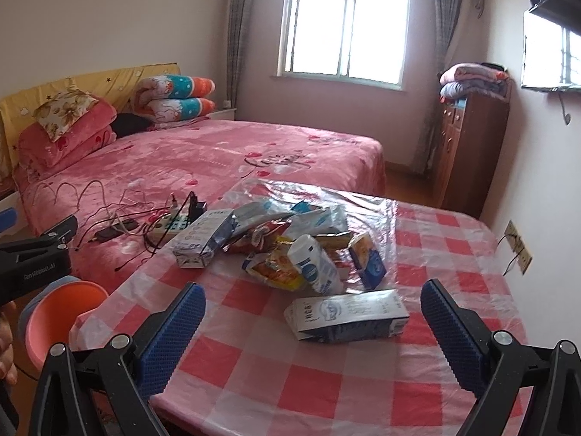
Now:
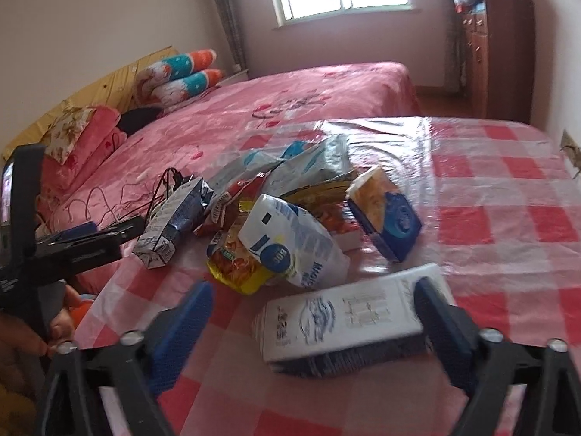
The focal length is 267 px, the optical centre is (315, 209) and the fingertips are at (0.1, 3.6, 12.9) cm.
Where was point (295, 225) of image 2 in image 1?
[320, 256]
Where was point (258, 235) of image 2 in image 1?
[304, 257]
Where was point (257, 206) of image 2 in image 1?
[303, 241]
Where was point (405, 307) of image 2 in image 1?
[380, 307]
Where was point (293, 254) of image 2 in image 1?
[319, 272]
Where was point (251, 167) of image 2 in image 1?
[270, 212]
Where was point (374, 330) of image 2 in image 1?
[364, 316]
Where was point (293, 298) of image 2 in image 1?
[313, 298]
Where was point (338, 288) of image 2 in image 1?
[339, 296]
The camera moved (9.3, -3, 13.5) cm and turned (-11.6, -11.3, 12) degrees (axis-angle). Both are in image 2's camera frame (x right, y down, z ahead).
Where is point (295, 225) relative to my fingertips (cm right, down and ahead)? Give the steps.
Match in image 1: (320, 256)
Lens distortion: small
With the camera's turn undone = (320, 256) rotated by (11.6, 11.3, -12) degrees = (377, 195)
Parallax in x = 377 - 295 = 82 px
Pixels from centre = 377 - 315 = 62 px
Depth = (focal length * move right - pixels from centre * move ahead) / parallax = (267 * 9.3 - 62 * 13.5) / 82 = (2483.1 - 837) / 82 = 1646.1 / 82 = 20.1 cm
Right of the camera = (x - centre x) * depth / focal length = (295 - 315) * 20.1 / 267 = -1.5 cm
Down from the camera = (y - centre y) * depth / focal length = (225 - 209) * 20.1 / 267 = 1.2 cm
Offset = (right, down, depth) - fingertips = (-1.5, 1.2, 20.1) - (0.1, 3.6, 12.9) = (-1.6, -2.4, 7.2) cm
Between the fingers? no
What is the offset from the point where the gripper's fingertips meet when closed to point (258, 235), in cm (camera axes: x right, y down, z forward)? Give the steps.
Match in image 1: (304, 257)
Lens distortion: small
With the camera's turn undone = (304, 257) rotated by (11.6, 11.3, -12) degrees = (361, 199)
Parallax in x = 361 - 258 = 103 px
Pixels from centre = 361 - 315 = 46 px
Depth = (focal length * move right - pixels from centre * move ahead) / parallax = (267 * 9.3 - 46 * 13.5) / 103 = (2483.1 - 621) / 103 = 1862.1 / 103 = 18.1 cm
Right of the camera = (x - centre x) * depth / focal length = (258 - 315) * 18.1 / 267 = -3.9 cm
Down from the camera = (y - centre y) * depth / focal length = (235 - 209) * 18.1 / 267 = 1.8 cm
Offset = (right, down, depth) - fingertips = (-3.9, 1.8, 18.1) - (0.1, 3.6, 12.9) = (-4.0, -1.8, 5.2) cm
Between the fingers? no
